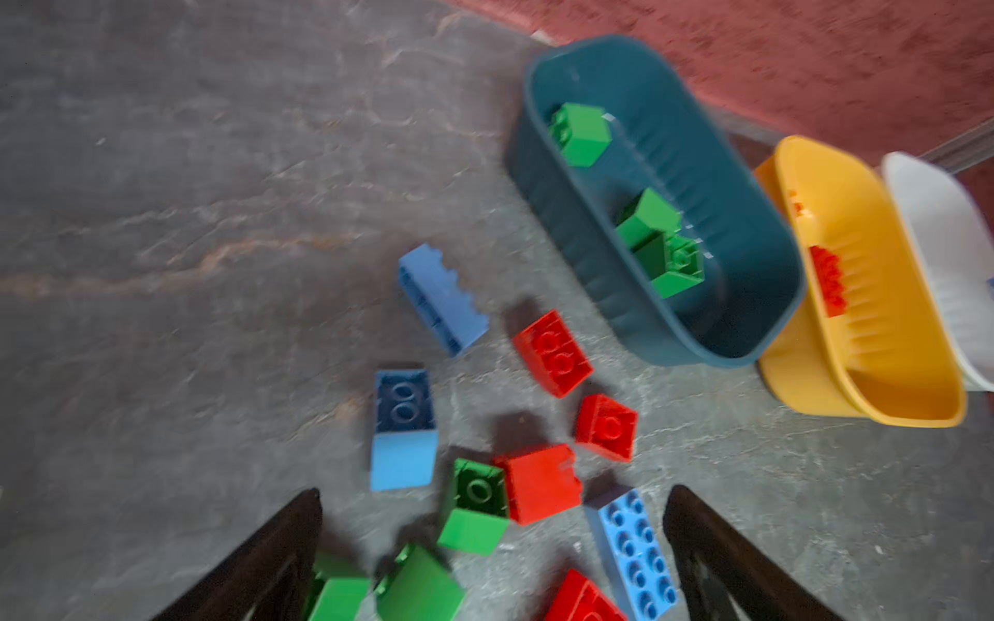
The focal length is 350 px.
In the pointing direction, the distance still to close between the jaws and the green brick near (x=477, y=507) is 2.5 inches.
The side-to-side move that centers the gripper on the green brick near (x=477, y=507) is 0.3 inches to the left.
